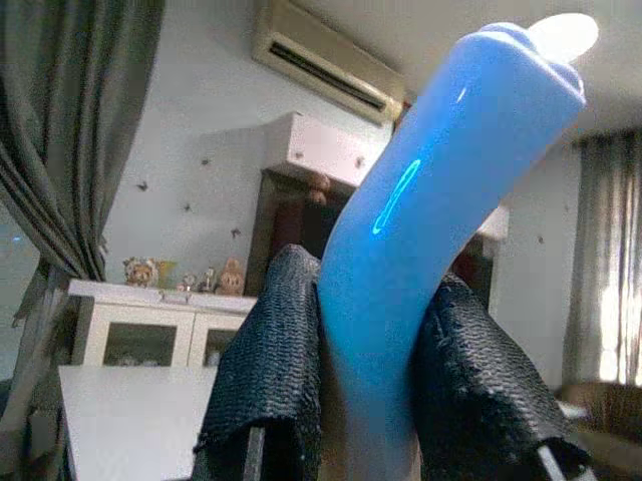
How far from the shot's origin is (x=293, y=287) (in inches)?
2.89

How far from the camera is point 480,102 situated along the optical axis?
0.222 feet

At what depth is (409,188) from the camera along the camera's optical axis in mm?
69

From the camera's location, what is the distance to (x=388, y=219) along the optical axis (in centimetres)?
7.0

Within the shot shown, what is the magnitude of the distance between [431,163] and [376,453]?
0.055m

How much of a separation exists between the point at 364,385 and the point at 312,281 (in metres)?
0.021

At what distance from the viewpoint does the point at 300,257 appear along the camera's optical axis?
0.086 meters

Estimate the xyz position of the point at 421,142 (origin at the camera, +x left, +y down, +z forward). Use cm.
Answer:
(-1.7, -1.6, 7.0)

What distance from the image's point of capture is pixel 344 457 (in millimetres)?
79

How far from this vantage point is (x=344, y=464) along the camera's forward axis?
0.261ft

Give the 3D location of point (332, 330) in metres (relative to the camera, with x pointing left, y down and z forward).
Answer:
(-0.002, 0.016, 0.073)

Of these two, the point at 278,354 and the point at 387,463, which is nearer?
the point at 278,354

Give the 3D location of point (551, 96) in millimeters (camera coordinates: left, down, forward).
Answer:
(-39, -24, 69)

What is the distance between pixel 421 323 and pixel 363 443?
0.086 feet

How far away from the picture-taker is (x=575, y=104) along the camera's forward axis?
0.232 ft

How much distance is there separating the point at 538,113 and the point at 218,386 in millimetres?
68

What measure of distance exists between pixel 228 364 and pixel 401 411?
34 mm

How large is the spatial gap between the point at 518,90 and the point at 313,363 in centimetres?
5.5

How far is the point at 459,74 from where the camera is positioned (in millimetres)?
70
